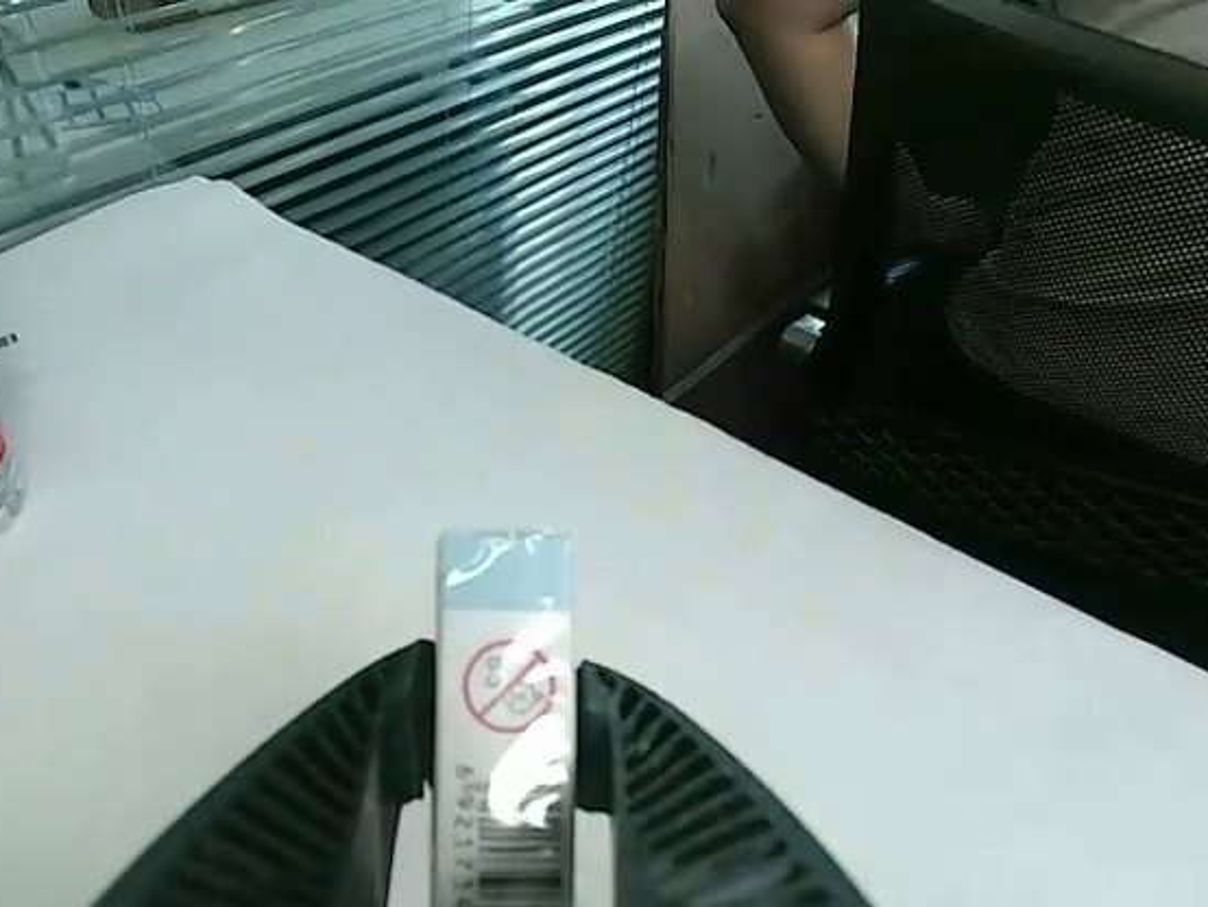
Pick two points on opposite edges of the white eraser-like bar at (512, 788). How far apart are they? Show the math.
Physical size ≈ 1.8 cm
Edge pixels: (435, 788), (572, 788)
Size in pixels = 572 − 435 = 137 px
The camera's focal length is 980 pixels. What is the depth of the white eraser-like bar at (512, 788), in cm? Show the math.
Depth = focal length × physical size / size in pixels = 980 × 1.8 / 137 = 12.9 cm
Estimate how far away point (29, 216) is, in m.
0.69
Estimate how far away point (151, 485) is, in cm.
48.3
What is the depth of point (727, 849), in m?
0.10
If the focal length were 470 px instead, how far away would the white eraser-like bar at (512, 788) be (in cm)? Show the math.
Depth = focal length × physical size / size in pixels = 470 × 1.8 / 137 = 6.2 cm
